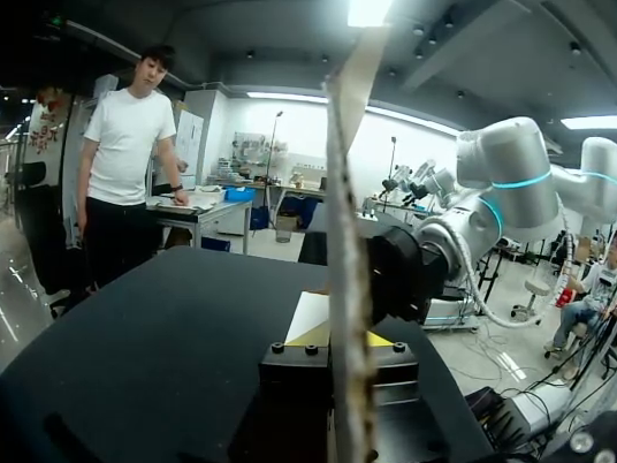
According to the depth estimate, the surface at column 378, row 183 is 4.56 meters from the camera.
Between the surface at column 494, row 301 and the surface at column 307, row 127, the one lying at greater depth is the surface at column 307, row 127.
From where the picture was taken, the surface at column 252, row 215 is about 4.10 meters away.
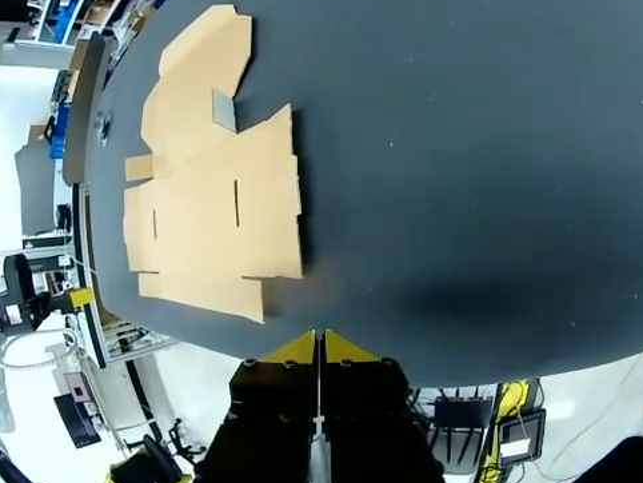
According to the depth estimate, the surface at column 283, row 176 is 0.21 meters from the camera.
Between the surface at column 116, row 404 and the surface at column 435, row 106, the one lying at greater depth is the surface at column 116, row 404.
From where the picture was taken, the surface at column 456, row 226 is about 0.16 meters away.
